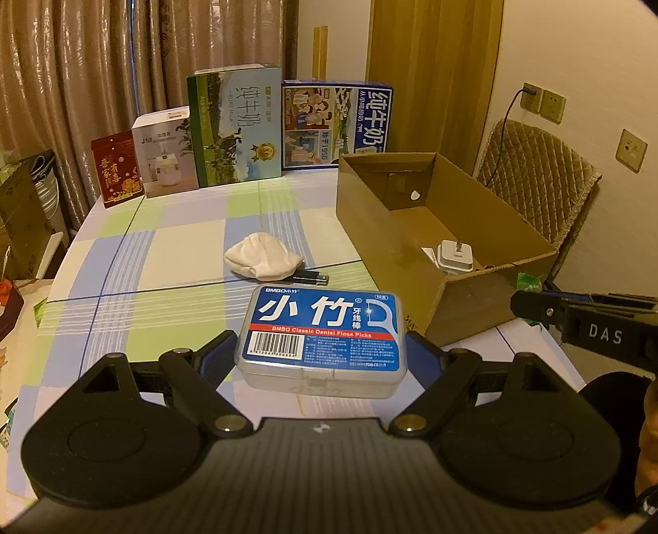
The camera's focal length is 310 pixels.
Accounting for perspective, the smaller of the cardboard box at (161, 134) and the cloth at (261, 256) is the cloth.
Carrying the cloth at (261, 256) to the cardboard box at (161, 134) means a horizontal move to the left in the frame.
The way the cloth at (261, 256) must go, vertically in the frame, to land at the cardboard box at (161, 134) is up.
